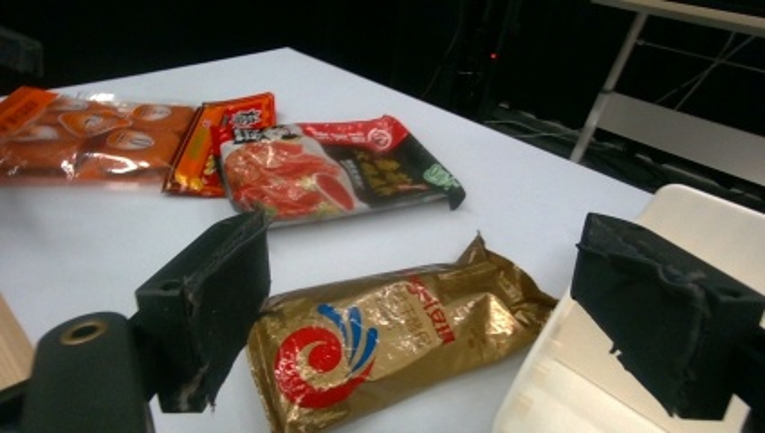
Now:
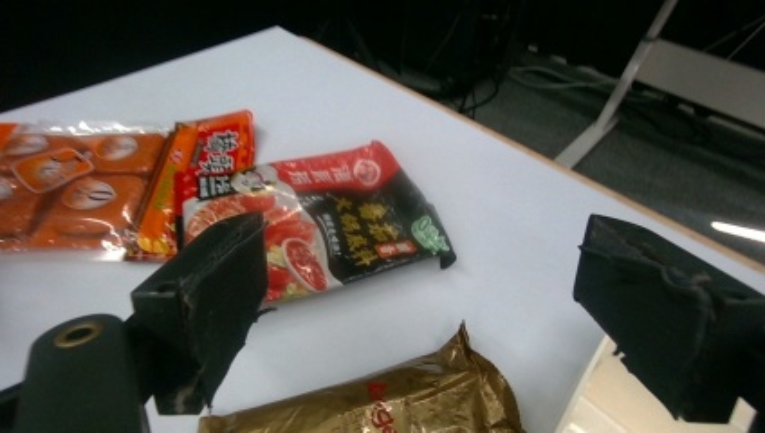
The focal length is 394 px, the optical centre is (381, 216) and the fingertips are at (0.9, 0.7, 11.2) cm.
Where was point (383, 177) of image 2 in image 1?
[394, 143]
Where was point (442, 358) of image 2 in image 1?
[460, 262]
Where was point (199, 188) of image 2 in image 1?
[234, 135]
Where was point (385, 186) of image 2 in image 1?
[396, 149]
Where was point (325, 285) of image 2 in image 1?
[353, 206]
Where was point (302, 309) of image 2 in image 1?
[330, 228]
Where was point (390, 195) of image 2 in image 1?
[402, 153]
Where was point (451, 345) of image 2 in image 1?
[470, 249]
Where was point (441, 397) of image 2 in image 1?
[466, 277]
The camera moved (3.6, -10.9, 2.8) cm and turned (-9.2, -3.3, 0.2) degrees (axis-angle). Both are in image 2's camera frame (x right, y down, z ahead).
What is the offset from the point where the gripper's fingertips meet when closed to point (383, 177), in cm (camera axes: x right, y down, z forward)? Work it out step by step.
Same point in image 1: (394, 143)
Lens distortion: small
With the camera's turn undone = (394, 143) rotated by (9.2, 3.3, -0.2) degrees = (418, 74)
Parallax in y = 74 - 177 = -103 px
Pixels from centre = 74 - 216 = -142 px
Depth = (focal length * move down - pixels from centre * move ahead) / parallax = (394 * (-10.9) - (-142) * 2.8) / (-103) = (-4294.6 - (-397.6)) / (-103) = -3897 / (-103) = 37.8 cm
Right of the camera = (x - centre x) * depth / focal length = (383 - 381) * 37.8 / 394 = 0.2 cm
Down from the camera = (y - centre y) * depth / focal length = (177 - 216) * 37.8 / 394 = -3.7 cm
Offset = (right, down, depth) - fingertips = (0.2, -3.7, 37.8) - (0.9, 0.7, 11.2) = (-0.7, -4.4, 26.6) cm
Would the fingertips close on that exact spot? no
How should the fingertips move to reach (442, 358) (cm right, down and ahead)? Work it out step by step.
Same point in image 1: (460, 262)
Lens distortion: small
With the camera's turn undone = (460, 262) rotated by (9.2, 3.3, -0.2) degrees = (483, 198)
Parallax in y = 198 - 358 = -160 px
Pixels from centre = 198 - 216 = -18 px
Depth = (focal length * move down - pixels from centre * move ahead) / parallax = (394 * (-10.9) - (-18) * 2.8) / (-160) = (-4294.6 - (-50.4)) / (-160) = -4244.2 / (-160) = 26.5 cm
Right of the camera = (x - centre x) * depth / focal length = (442 - 381) * 26.5 / 394 = 4.1 cm
Down from the camera = (y - centre y) * depth / focal length = (358 - 216) * 26.5 / 394 = 9.6 cm
Offset = (right, down, depth) - fingertips = (4.1, 9.6, 26.5) - (0.9, 0.7, 11.2) = (3.2, 8.9, 15.3) cm
Would the fingertips close on that exact spot? no
